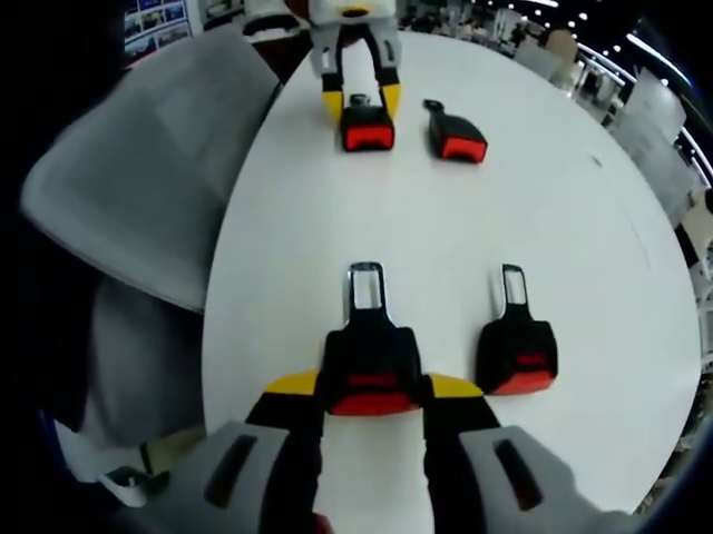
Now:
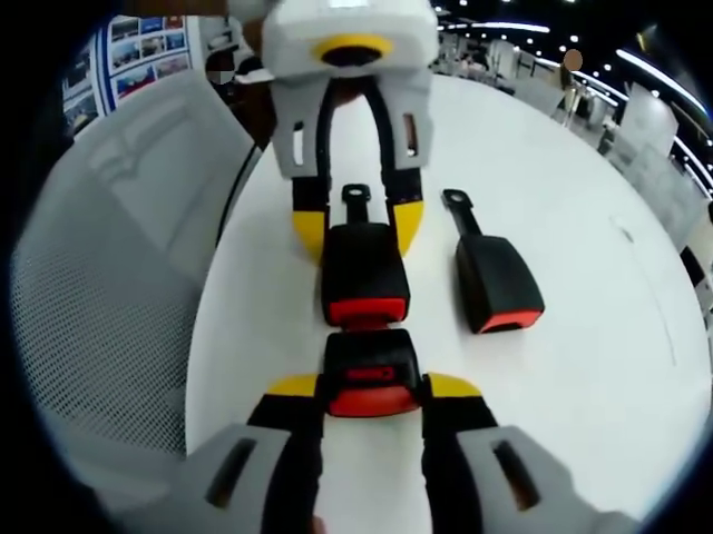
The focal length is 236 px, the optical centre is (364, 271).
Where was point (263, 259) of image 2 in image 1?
[296, 131]
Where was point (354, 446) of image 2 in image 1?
[359, 210]
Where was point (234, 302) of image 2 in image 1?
[275, 151]
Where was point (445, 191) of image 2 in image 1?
[425, 100]
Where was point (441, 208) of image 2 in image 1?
[421, 109]
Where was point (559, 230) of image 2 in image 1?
[520, 133]
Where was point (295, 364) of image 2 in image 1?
[320, 171]
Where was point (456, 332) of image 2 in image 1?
[428, 159]
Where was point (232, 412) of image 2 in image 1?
[269, 204]
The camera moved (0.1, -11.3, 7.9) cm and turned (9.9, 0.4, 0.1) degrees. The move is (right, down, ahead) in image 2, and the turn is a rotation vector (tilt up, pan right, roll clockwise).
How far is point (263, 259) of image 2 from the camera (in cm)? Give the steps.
Match in image 1: (296, 131)
Lens distortion: too large to triangulate
Depth by eye ~ 18.0 cm
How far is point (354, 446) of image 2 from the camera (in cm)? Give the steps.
Match in image 1: (359, 210)
Lens distortion: too large to triangulate
Depth by eye ~ 10.4 cm
